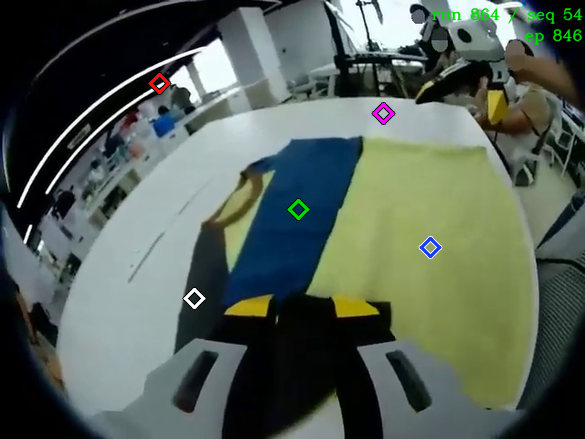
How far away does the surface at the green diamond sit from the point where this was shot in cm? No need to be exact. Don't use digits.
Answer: Twenty-three centimetres.
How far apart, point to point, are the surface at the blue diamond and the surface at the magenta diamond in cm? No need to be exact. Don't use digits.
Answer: Thirty-six centimetres.
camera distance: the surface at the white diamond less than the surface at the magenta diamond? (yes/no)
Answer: Yes.
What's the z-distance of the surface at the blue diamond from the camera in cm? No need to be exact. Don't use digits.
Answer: Sixteen centimetres.
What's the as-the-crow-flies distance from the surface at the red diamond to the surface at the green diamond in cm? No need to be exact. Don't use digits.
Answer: Six hundred seventy-five centimetres.
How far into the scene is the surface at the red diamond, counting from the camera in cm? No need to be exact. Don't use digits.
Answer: Three hundred sixty centimetres.
